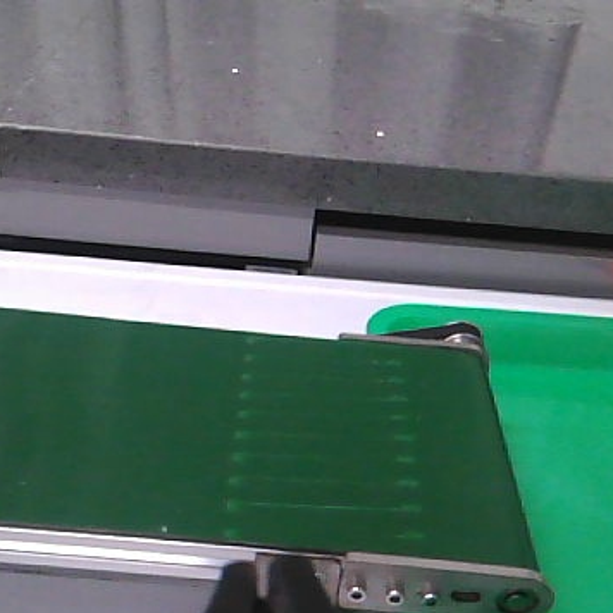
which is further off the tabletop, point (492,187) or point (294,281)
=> point (492,187)
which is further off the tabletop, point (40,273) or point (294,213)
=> point (294,213)
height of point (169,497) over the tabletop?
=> 68mm
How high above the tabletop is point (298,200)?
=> 62mm
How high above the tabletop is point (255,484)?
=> 68mm
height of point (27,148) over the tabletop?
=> 83mm
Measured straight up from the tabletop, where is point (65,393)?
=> 69mm
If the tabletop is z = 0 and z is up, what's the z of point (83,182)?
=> 61mm
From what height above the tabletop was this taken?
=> 314mm
